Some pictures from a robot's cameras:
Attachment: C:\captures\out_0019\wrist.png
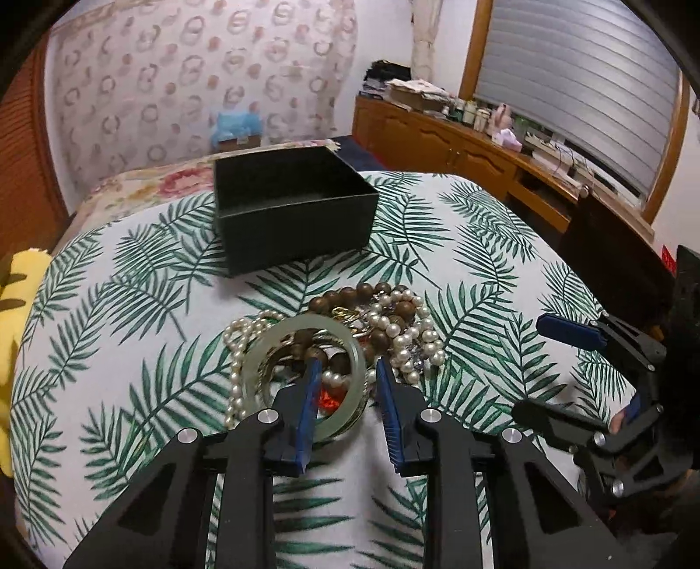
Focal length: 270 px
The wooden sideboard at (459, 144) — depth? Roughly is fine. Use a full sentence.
The distance between the camera and the wooden sideboard at (459, 144) comes out to 1216 millimetres.
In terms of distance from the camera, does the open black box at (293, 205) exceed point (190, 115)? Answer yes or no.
No
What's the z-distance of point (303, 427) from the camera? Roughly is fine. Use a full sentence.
Relative to the camera, point (303, 427) sits at a depth of 76 millimetres.
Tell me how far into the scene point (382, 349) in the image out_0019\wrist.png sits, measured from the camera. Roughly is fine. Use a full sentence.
Relative to the camera, point (382, 349) in the image out_0019\wrist.png sits at a depth of 155 millimetres.
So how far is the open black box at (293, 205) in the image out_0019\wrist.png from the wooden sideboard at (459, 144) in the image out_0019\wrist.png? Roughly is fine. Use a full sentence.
The Euclidean distance from the open black box at (293, 205) in the image out_0019\wrist.png to the wooden sideboard at (459, 144) in the image out_0019\wrist.png measures 1448 millimetres.
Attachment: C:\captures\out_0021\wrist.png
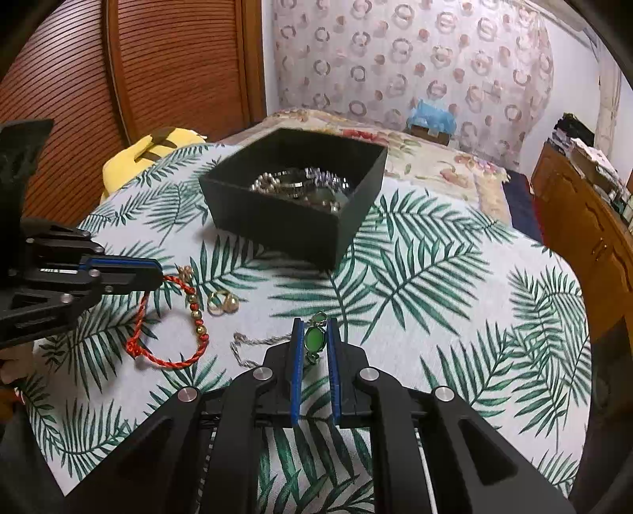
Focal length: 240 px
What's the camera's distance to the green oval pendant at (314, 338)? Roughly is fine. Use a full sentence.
In this image, the depth of the green oval pendant at (314, 338) is roughly 124 millimetres.
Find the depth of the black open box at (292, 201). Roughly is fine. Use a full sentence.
The black open box at (292, 201) sits 150 millimetres from the camera.
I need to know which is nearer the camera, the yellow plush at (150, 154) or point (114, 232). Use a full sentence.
Between the yellow plush at (150, 154) and point (114, 232), the lens is nearest to point (114, 232).
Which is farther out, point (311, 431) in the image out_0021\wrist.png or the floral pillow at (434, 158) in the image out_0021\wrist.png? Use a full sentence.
Of point (311, 431) in the image out_0021\wrist.png and the floral pillow at (434, 158) in the image out_0021\wrist.png, the one farther from the camera is the floral pillow at (434, 158) in the image out_0021\wrist.png.
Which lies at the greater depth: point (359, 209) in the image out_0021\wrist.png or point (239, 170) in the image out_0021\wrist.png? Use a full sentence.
Of the two, point (359, 209) in the image out_0021\wrist.png and point (239, 170) in the image out_0021\wrist.png, the farther is point (239, 170) in the image out_0021\wrist.png.
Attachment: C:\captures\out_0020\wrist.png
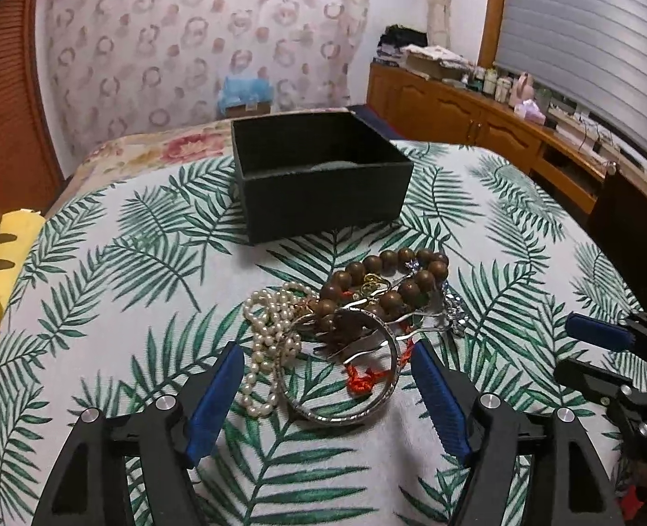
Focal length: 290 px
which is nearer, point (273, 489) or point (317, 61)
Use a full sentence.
Between point (273, 489) and point (317, 61), the one more in the foreground is point (273, 489).
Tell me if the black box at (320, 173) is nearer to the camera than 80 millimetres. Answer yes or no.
No
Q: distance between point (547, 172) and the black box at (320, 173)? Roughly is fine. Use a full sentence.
The actual distance between point (547, 172) and the black box at (320, 173) is close to 1274 millimetres.
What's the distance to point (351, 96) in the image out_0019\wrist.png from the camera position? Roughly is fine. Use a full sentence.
In camera coordinates, point (351, 96) in the image out_0019\wrist.png has a depth of 1782 millimetres.
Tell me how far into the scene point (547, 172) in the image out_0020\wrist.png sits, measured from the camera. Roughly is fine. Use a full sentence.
In camera coordinates, point (547, 172) in the image out_0020\wrist.png has a depth of 915 millimetres.
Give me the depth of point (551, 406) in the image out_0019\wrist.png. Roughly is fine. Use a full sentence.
Point (551, 406) in the image out_0019\wrist.png is at a depth of 92 millimetres.
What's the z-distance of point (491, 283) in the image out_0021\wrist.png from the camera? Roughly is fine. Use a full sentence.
The distance between the lens and point (491, 283) in the image out_0021\wrist.png is 174 millimetres.
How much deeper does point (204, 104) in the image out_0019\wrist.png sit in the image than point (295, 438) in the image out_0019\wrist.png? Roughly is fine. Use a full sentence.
Seen from the camera, point (204, 104) in the image out_0019\wrist.png lies further off than point (295, 438) in the image out_0019\wrist.png by about 1248 millimetres.
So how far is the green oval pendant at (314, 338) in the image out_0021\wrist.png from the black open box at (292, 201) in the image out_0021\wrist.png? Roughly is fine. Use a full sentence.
The green oval pendant at (314, 338) in the image out_0021\wrist.png and the black open box at (292, 201) in the image out_0021\wrist.png are 84 millimetres apart.
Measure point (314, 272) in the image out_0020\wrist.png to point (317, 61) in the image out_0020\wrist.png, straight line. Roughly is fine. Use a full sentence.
Going straight from point (314, 272) in the image out_0020\wrist.png to point (317, 61) in the image out_0020\wrist.png covers 2102 millimetres.
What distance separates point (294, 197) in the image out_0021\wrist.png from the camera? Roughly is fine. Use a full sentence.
Along the camera's viewing axis, point (294, 197) in the image out_0021\wrist.png is 217 millimetres out.
